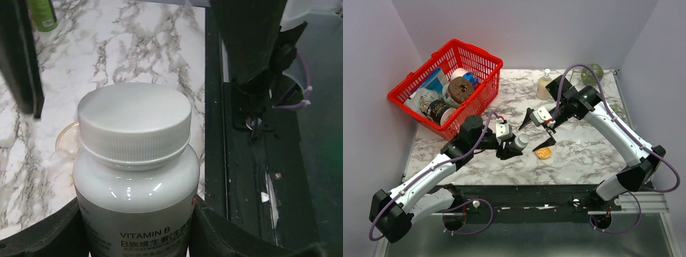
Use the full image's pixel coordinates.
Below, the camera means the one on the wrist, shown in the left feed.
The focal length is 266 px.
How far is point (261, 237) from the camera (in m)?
0.36
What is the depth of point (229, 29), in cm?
11.2
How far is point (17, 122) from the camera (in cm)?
43.5
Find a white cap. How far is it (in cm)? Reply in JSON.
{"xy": [135, 125], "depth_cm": 7.8}
